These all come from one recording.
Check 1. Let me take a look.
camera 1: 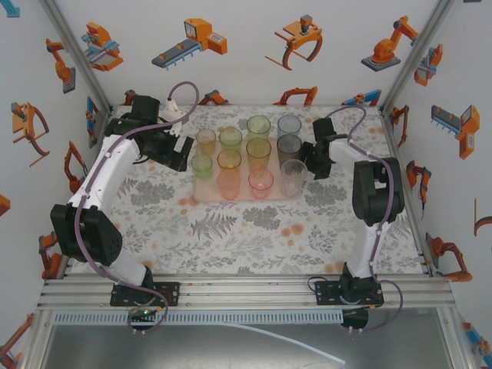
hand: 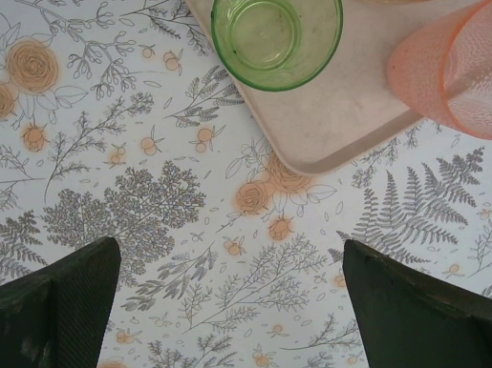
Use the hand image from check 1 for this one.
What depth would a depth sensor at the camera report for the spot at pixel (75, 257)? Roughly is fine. About 0.11m
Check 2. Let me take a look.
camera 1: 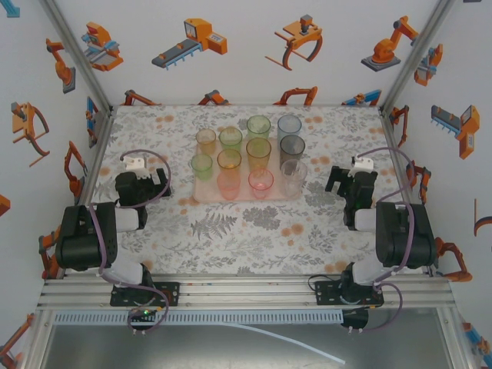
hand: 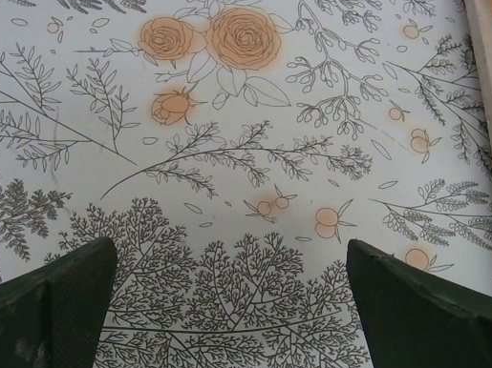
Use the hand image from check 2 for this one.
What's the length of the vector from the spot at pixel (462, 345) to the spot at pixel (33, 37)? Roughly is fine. About 0.21m
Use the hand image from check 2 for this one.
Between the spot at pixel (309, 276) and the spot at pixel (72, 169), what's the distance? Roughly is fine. About 0.12m
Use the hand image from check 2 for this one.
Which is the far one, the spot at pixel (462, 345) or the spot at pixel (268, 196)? The spot at pixel (268, 196)
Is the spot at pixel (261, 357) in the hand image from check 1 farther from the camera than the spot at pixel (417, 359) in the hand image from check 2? Yes
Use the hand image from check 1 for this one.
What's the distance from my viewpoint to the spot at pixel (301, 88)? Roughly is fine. About 0.30m
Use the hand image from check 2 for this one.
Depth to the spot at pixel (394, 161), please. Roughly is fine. About 0.19m
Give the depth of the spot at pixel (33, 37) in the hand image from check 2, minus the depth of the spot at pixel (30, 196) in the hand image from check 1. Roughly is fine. -0.13m
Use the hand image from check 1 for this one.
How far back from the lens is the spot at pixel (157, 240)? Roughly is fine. About 0.33m
